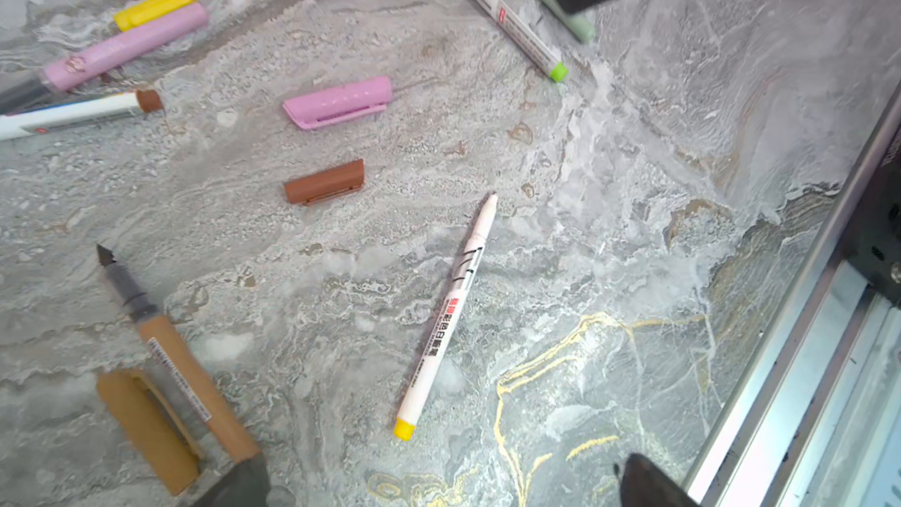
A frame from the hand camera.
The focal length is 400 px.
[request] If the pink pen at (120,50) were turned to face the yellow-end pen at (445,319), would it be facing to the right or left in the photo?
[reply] Right
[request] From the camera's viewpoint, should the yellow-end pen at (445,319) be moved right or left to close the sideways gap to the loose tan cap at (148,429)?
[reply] Left
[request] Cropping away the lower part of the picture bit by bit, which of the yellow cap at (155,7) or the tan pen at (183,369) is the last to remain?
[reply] The yellow cap
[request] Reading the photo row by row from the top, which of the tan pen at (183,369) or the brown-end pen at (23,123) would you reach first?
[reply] The brown-end pen
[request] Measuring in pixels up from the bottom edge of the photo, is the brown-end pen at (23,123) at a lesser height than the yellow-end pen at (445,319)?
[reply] No
